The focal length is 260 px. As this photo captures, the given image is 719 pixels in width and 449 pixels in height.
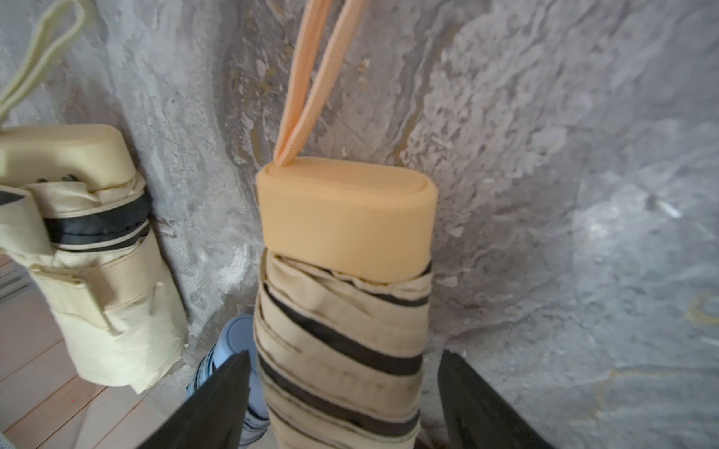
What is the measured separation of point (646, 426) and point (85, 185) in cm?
23.6

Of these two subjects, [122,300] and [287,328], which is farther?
[122,300]

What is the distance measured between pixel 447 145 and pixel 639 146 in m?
0.040

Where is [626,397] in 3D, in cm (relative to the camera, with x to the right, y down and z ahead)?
(8.5, 5.1, 9.0)

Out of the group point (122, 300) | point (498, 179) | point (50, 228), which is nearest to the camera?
point (498, 179)

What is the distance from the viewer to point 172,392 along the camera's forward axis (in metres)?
0.350

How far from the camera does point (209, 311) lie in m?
0.189

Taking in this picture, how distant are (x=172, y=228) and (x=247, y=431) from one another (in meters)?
0.120

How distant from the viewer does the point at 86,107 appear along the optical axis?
13.6 centimetres

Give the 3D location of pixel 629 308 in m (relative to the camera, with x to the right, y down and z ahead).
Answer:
(0.074, 0.021, 0.077)

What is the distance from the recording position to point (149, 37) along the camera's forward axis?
0.320 feet

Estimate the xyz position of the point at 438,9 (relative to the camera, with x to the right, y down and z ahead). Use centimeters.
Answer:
(1.9, -4.8, 6.2)

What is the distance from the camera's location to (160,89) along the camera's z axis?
0.355 ft

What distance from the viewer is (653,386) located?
0.278 ft

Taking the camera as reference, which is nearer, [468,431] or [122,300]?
[468,431]

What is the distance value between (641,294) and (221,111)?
145mm

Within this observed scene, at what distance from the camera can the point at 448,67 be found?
67 millimetres

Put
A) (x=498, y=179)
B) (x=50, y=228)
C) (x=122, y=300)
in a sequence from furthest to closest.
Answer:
(x=122, y=300)
(x=50, y=228)
(x=498, y=179)

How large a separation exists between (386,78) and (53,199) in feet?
0.492

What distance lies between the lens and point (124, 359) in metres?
0.156

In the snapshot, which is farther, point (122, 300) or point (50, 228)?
point (122, 300)

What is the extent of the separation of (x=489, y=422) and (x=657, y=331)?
0.054 metres

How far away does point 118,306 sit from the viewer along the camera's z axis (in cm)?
14.2
